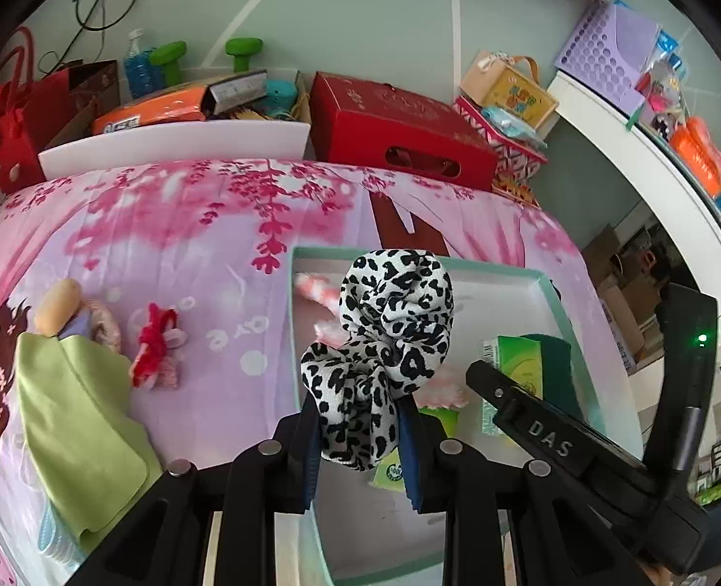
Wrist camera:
the spot at pixel (495, 378) depth estimate - 14.5 cm.
farther item, the spot at pixel (571, 289) vs the spot at pixel (588, 455) - The spot at pixel (571, 289).
farther of the spot at pixel (223, 199) and the spot at pixel (405, 149) - The spot at pixel (405, 149).
measured depth of the spot at pixel (212, 487) - 6.0 cm.
